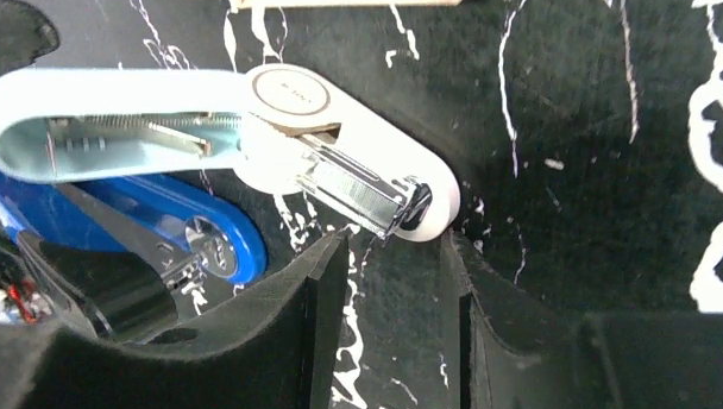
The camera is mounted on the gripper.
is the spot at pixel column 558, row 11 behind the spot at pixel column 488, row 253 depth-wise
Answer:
no
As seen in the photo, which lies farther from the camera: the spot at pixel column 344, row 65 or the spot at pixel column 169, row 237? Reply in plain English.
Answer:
The spot at pixel column 169, row 237, by depth.
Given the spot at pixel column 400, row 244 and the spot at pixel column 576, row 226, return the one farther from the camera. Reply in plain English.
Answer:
The spot at pixel column 400, row 244, I'd say.
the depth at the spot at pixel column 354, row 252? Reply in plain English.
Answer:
Close to 0.179 m.
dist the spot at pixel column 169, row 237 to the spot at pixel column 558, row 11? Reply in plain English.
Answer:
I get 0.170 m.
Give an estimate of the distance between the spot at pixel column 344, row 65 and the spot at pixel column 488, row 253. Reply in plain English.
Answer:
I get 0.066 m.
